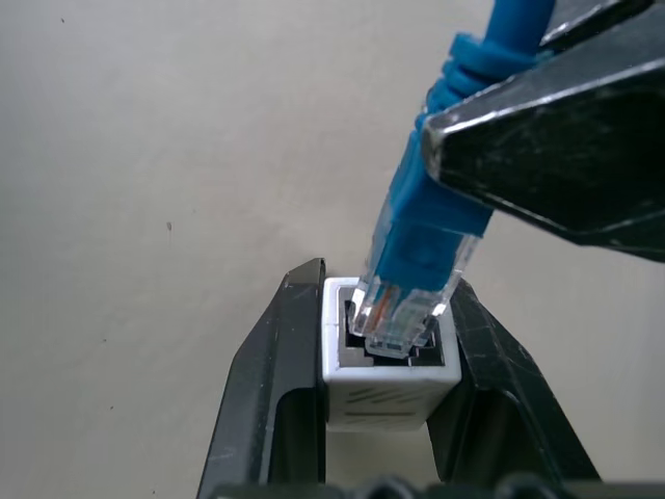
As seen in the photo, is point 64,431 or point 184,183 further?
point 184,183

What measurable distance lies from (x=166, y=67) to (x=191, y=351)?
78 millimetres

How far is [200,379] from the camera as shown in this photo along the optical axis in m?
0.09

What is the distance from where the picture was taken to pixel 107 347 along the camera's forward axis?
8.8cm

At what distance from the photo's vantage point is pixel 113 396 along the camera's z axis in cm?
8.6

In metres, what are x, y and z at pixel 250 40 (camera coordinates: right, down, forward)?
(-0.025, -0.064, 0.123)

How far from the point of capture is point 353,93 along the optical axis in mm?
129

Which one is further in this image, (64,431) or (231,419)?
(64,431)

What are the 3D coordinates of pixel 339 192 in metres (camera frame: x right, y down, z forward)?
(0.002, -0.016, 0.116)

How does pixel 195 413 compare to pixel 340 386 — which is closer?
pixel 340 386

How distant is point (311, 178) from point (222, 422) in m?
0.07

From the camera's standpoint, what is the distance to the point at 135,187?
3.90 inches

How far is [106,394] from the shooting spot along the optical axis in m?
0.09

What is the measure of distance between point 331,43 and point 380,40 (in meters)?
0.02

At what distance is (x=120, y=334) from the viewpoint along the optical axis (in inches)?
3.54

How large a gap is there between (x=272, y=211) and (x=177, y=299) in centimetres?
3.3

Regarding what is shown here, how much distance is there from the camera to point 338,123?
123 mm

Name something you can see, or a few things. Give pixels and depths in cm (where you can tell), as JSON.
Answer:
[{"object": "clear plug", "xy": [405, 306]}, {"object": "small white cube-shaped plastic coupler", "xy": [390, 379], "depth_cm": 6.4}]
